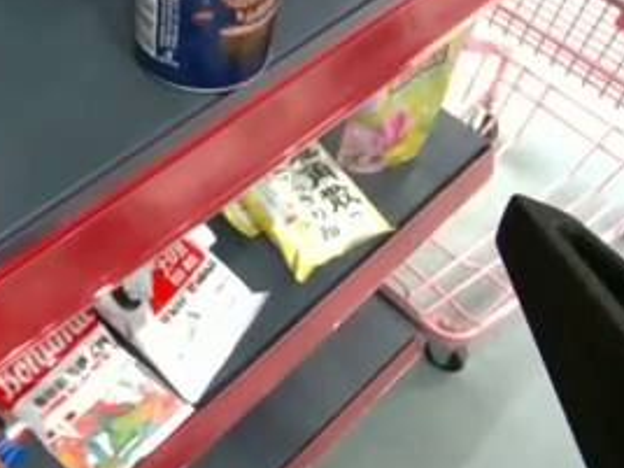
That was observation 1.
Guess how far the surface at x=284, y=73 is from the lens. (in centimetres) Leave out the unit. 37
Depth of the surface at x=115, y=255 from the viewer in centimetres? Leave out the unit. 32
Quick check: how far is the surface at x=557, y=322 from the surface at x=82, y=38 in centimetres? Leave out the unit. 31
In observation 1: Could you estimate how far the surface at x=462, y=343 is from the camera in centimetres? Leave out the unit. 131
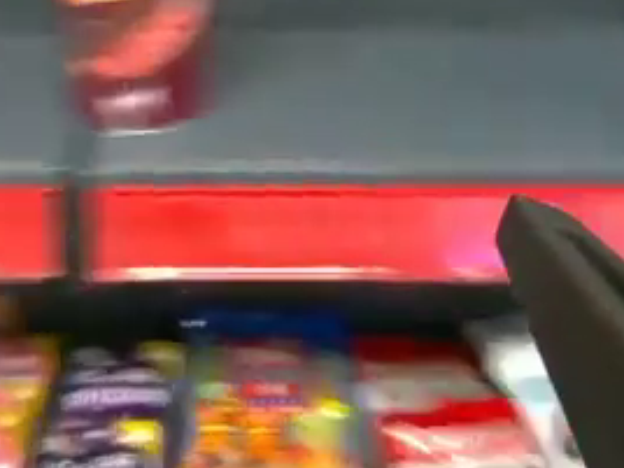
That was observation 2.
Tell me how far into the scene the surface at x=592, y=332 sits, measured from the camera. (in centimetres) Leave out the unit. 11
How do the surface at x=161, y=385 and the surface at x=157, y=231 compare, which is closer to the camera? surface at x=157, y=231
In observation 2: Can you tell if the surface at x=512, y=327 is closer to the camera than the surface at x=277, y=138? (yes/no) No
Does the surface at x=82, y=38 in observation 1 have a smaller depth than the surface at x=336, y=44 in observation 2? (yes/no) Yes
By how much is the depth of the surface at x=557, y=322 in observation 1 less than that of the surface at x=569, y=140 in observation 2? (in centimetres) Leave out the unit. 26
